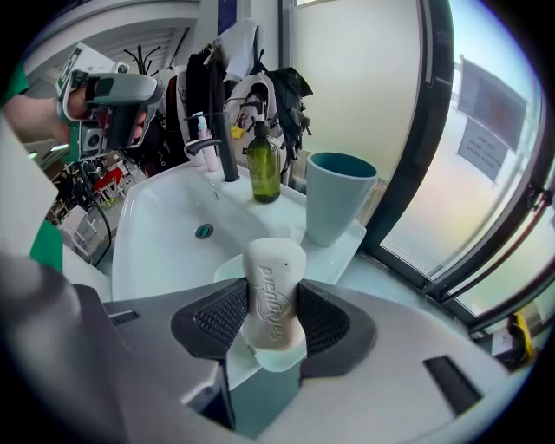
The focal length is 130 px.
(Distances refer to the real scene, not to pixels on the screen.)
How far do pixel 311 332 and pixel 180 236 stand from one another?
0.441 m

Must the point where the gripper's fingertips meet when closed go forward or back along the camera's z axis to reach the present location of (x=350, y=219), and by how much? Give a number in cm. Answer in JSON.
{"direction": "forward", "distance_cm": 4.0}

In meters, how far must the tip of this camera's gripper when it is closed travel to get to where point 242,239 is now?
0.250

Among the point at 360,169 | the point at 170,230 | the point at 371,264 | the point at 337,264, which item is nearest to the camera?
the point at 360,169

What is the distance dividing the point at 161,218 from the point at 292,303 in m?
0.517

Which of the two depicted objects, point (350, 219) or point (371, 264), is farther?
point (371, 264)

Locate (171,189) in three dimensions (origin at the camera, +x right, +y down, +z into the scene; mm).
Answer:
(-403, -108, 423)

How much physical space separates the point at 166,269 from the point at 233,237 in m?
0.223

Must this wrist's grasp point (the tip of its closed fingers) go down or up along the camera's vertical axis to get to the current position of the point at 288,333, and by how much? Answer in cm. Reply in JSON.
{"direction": "down", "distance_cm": 5.5}

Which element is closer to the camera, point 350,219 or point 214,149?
point 350,219

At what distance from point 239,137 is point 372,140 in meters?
0.787

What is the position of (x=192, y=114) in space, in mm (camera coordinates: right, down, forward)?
(-536, -662, 626)

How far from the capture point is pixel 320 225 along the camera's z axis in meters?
0.168

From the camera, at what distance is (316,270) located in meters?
0.169

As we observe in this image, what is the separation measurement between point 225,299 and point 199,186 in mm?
447

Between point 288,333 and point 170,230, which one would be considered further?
point 170,230

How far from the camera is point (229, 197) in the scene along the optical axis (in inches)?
12.41

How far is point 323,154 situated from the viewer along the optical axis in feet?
0.506

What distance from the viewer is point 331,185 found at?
0.377 ft

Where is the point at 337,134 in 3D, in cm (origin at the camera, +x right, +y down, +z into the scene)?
(44.0, -58.2, 77.8)

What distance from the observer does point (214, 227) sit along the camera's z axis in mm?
396

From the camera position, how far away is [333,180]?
11.0cm

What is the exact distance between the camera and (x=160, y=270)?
0.289 metres

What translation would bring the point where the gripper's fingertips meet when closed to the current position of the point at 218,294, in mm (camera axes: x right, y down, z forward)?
(-31, -1, -30)

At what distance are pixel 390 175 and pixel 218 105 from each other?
1137mm

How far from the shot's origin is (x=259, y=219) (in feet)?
0.817

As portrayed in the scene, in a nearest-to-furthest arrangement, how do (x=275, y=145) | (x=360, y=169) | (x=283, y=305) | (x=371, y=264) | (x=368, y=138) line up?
(x=283, y=305) → (x=360, y=169) → (x=275, y=145) → (x=368, y=138) → (x=371, y=264)
